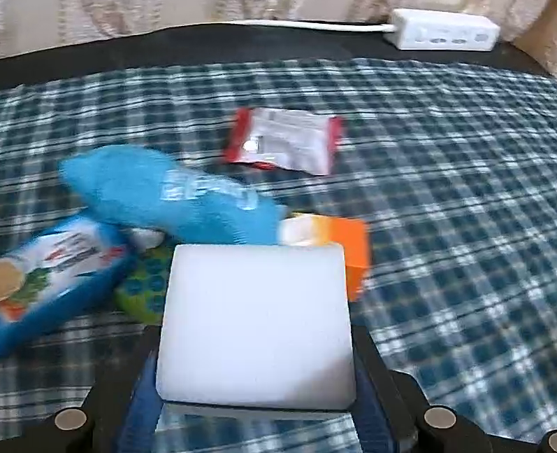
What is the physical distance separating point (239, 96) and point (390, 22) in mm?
249

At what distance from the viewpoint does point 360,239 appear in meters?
0.216

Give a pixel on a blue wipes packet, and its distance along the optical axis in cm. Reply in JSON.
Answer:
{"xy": [40, 285], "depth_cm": 18.4}

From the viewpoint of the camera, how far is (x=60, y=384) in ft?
0.562

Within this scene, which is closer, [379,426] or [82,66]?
[379,426]

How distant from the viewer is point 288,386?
0.100m

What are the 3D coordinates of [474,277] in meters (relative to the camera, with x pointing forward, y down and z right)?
(0.248, 0.032, 0.122)

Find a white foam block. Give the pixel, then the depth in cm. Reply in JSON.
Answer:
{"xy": [256, 327], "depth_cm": 10.7}

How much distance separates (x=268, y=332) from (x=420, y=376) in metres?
0.130

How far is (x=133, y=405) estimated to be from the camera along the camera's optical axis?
0.082 m

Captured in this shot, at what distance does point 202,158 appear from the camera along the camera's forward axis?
29.0cm

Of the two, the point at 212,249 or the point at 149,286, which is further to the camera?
the point at 149,286

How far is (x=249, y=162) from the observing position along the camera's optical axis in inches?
11.04

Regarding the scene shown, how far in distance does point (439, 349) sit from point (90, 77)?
1.168 ft

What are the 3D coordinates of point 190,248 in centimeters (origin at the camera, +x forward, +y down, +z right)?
(11.9, 0.6, -2.5)

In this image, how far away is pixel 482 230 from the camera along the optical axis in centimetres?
27.8

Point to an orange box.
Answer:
(353, 245)

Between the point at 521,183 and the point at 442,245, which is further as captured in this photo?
the point at 521,183

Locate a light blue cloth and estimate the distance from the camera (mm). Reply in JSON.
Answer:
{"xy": [172, 197], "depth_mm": 187}

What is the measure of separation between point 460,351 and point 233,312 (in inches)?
6.22

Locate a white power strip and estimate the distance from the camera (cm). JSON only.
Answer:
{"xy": [445, 29], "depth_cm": 48.1}

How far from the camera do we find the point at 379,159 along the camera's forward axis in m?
0.317
